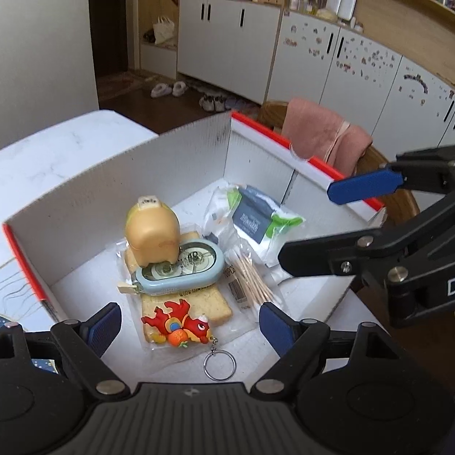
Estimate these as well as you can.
To protect a centred gripper from the tan figurine, on which side should a bumper pad go, right or left?
left
If the blue correction tape tows the wipes pouch behind it, which way is the pair heading in the image, right or left?
left
If this photo were rotated 180 degrees, which side of the wipes pouch would the tan figurine be on: left or right?
right
